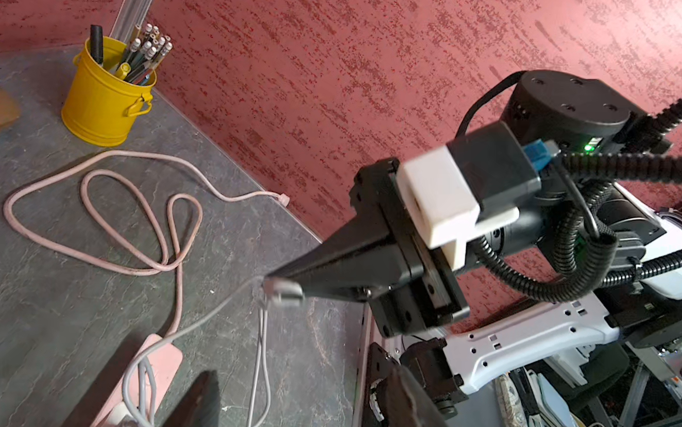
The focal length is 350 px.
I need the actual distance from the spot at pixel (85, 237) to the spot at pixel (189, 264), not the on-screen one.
Roughly 13.3 cm in a straight line.

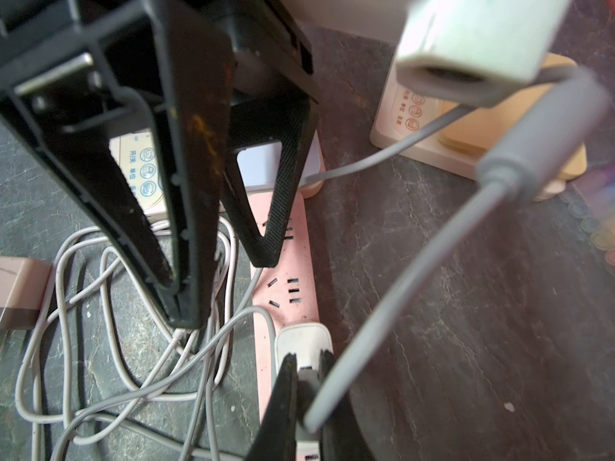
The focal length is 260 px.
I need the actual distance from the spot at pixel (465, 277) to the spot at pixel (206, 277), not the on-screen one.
Roughly 22.0 cm in a straight line.

